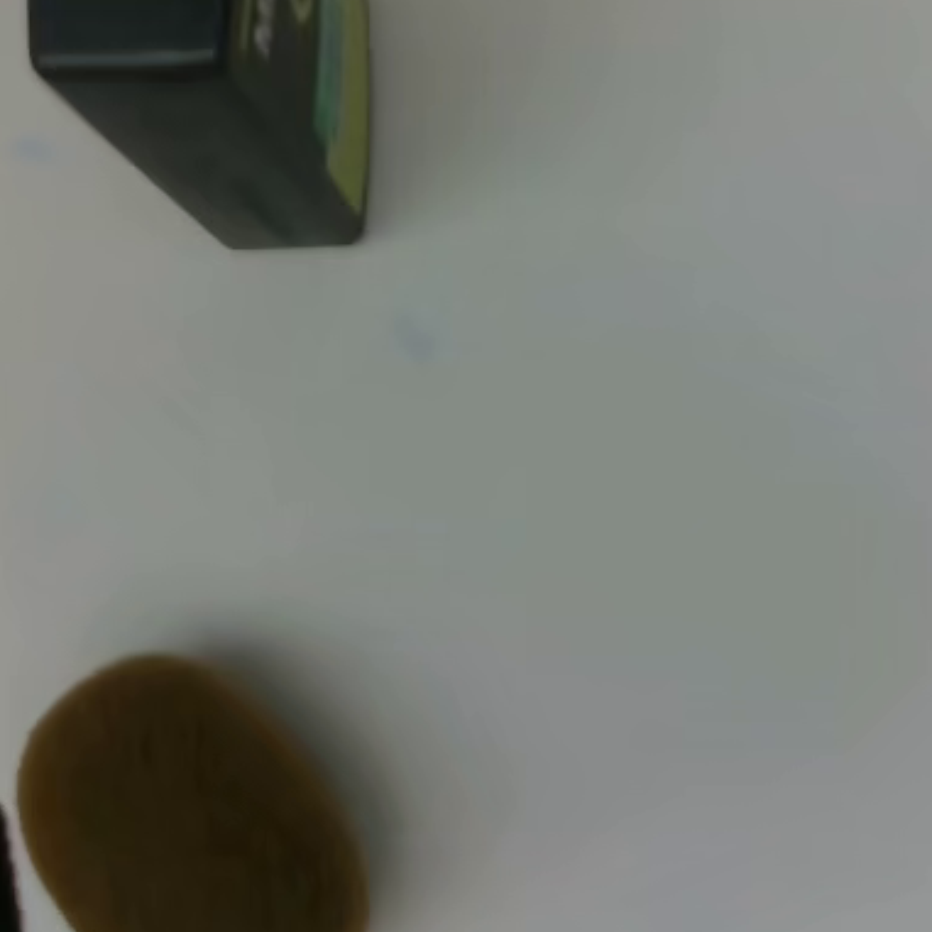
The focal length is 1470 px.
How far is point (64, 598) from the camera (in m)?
0.34
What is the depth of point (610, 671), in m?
0.33
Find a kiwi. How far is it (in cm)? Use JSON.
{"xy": [196, 850], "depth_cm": 29.6}
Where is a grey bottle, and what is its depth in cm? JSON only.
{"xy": [211, 64], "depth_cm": 23.5}
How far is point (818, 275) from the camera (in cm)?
33.6
